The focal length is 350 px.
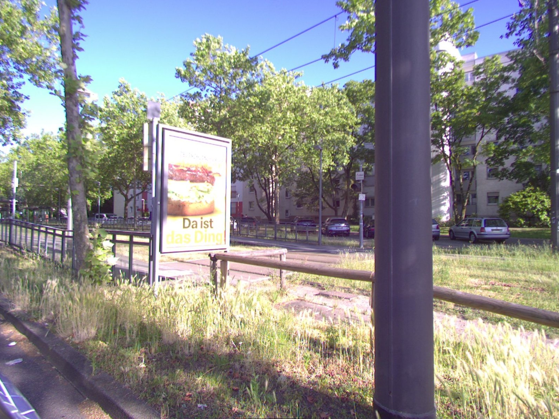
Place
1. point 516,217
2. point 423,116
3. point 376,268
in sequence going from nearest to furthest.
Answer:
point 423,116 < point 376,268 < point 516,217

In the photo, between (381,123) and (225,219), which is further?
(225,219)

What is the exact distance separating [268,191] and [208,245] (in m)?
39.8

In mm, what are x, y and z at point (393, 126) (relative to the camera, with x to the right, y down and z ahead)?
(646, -457, 1980)

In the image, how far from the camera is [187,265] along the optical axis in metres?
9.69

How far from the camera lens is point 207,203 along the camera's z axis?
590cm

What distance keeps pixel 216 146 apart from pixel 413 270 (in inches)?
205

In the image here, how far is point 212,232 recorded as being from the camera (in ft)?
19.7

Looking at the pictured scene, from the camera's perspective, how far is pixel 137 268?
9095 mm

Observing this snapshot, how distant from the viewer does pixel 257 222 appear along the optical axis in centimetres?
1929

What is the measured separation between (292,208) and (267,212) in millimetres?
4630

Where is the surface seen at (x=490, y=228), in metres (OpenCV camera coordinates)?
(11.44, 1.03, 19.09)

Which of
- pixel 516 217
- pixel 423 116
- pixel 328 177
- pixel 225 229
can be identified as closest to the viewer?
pixel 423 116

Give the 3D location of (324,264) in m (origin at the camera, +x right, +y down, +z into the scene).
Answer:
(1.29, 1.56, 10.13)

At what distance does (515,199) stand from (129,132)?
35351mm

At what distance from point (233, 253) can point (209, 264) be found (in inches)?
210

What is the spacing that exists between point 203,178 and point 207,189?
198mm

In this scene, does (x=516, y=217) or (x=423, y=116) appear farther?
(x=516, y=217)

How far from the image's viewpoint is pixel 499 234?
62.5 ft

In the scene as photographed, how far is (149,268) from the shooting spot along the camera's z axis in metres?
9.23

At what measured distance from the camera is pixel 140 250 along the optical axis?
14.1 m

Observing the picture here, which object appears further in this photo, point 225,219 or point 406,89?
point 225,219

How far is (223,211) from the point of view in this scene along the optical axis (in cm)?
619
